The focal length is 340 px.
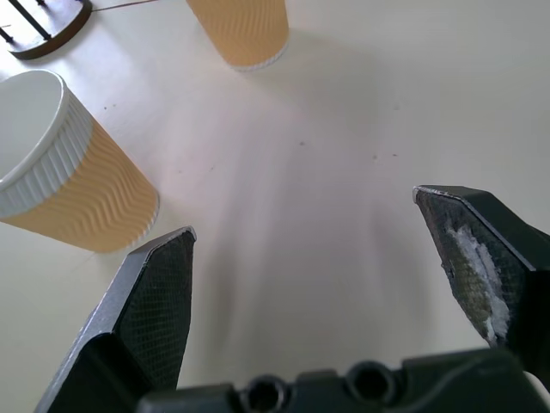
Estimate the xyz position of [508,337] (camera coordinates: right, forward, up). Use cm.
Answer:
(4.6, 6.5, -2.6)

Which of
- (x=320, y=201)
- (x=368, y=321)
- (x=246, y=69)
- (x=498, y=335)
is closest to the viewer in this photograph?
(x=498, y=335)

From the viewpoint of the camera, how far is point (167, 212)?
0.191 metres

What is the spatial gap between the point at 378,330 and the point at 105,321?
11.1 cm

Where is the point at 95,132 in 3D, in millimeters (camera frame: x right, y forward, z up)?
(-75, 144, 32)

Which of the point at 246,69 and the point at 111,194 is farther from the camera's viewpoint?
the point at 246,69

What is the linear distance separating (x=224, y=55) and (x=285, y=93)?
0.056 m

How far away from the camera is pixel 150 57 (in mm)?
270

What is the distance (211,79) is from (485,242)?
0.214m

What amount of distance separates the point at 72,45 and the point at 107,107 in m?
0.107

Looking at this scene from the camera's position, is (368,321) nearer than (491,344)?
No

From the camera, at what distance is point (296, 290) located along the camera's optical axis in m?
0.154

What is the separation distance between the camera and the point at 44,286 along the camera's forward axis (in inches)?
7.24

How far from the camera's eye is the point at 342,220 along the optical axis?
0.166m

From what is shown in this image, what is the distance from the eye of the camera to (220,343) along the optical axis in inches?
5.84

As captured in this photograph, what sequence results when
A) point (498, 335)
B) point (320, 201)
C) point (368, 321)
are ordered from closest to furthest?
point (498, 335) → point (368, 321) → point (320, 201)

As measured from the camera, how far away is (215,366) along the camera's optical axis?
14.4 cm

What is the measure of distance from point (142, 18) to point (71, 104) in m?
0.218

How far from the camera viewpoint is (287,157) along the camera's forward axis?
193 mm

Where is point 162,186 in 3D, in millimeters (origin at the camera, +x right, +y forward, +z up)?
(-64, 201, 12)

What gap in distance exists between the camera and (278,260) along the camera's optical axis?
16.3 cm

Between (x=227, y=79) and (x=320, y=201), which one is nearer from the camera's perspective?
(x=320, y=201)

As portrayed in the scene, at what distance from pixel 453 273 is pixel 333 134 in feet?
0.401
